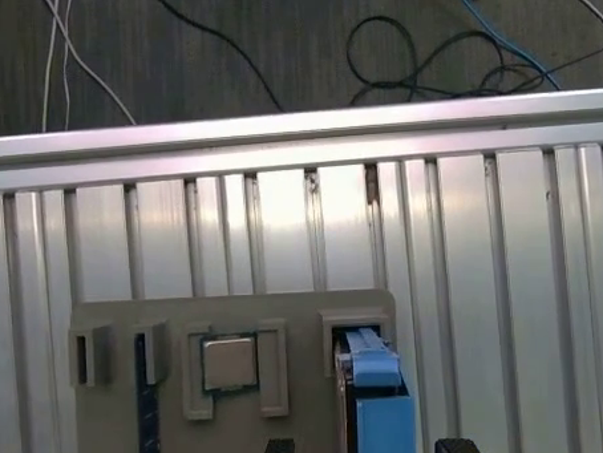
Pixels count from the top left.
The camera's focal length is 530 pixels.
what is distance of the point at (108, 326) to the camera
34 centimetres
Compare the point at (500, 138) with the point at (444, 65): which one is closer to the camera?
The point at (500, 138)
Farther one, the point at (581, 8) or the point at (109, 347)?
The point at (581, 8)
